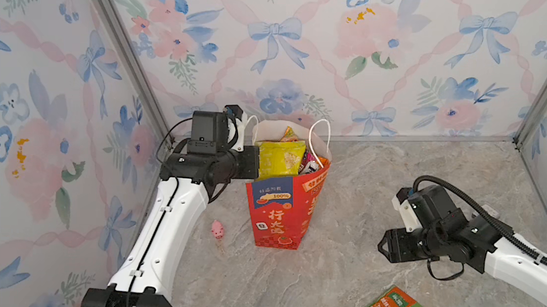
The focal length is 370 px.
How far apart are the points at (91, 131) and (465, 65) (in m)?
0.992
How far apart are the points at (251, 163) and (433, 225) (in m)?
0.363
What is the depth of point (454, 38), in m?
0.999
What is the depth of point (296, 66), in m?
1.065
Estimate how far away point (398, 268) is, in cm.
94.5
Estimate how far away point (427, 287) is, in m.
0.914
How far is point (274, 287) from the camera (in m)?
0.913
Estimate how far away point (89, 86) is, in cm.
86.5
